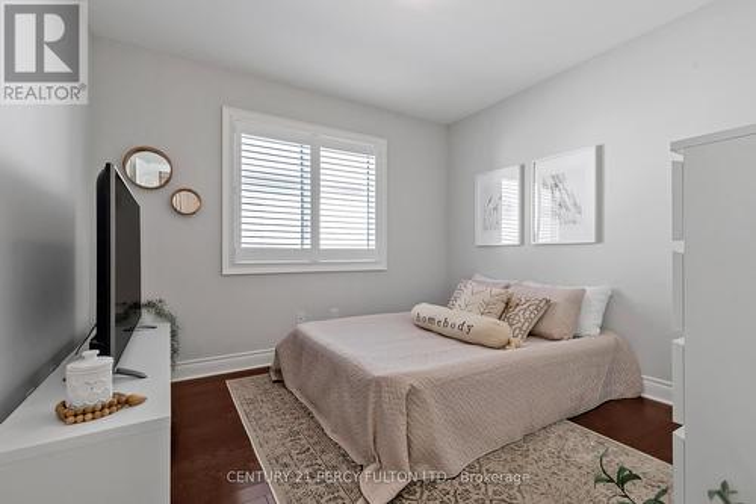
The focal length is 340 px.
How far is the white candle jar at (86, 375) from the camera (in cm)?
104.7
